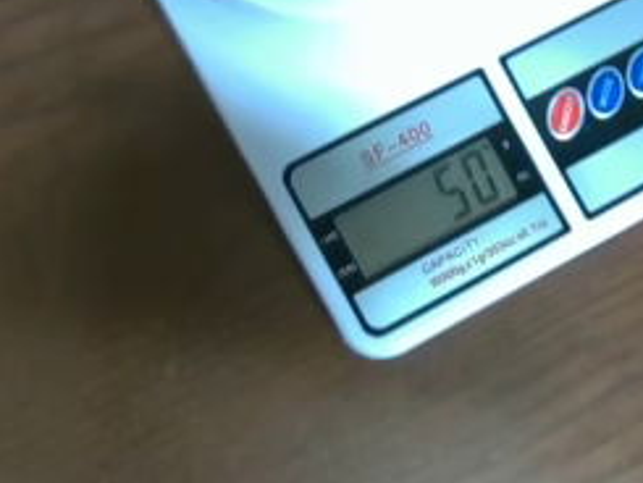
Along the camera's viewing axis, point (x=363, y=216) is 0.245 meters out.
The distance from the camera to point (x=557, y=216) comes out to 0.246 meters.
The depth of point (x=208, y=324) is 0.259 meters.
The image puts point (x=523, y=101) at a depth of 0.251 meters.
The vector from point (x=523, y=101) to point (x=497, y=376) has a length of 0.083 meters.
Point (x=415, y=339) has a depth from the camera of 0.242 meters.
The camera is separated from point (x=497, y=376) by 0.251 meters.
